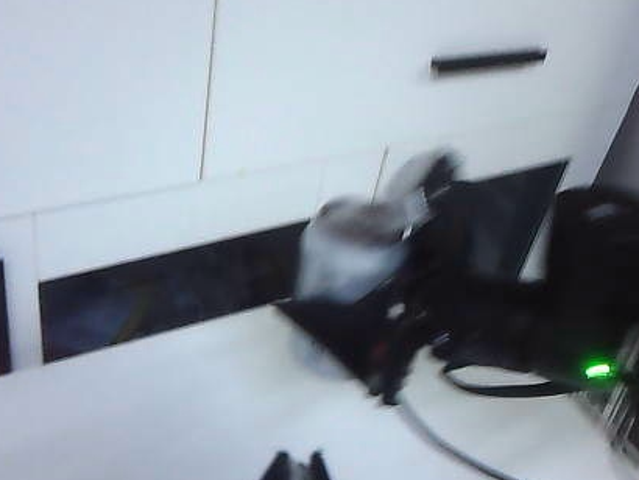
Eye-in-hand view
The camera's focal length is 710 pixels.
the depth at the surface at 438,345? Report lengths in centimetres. About 42.0 cm.
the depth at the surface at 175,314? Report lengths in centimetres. About 70.4 cm.
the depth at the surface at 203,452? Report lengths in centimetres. About 54.9 cm.
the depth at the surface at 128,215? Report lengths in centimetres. About 59.6 cm.
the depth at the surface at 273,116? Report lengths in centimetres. About 60.4 cm.
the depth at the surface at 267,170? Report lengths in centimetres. About 64.2 cm.
